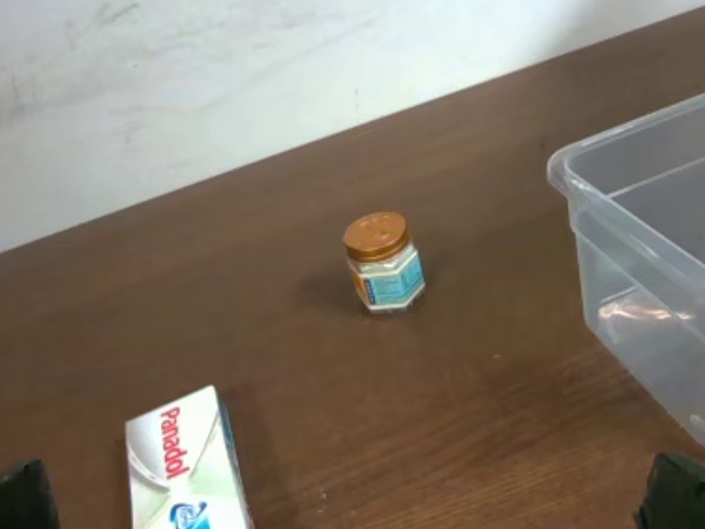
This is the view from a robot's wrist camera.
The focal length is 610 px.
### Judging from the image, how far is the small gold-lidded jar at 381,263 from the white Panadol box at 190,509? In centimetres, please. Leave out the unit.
17.0

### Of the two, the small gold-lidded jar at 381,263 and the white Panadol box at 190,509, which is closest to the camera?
white Panadol box

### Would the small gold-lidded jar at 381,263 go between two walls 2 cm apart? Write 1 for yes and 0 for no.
0

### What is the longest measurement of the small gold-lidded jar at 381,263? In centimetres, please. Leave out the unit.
6.2

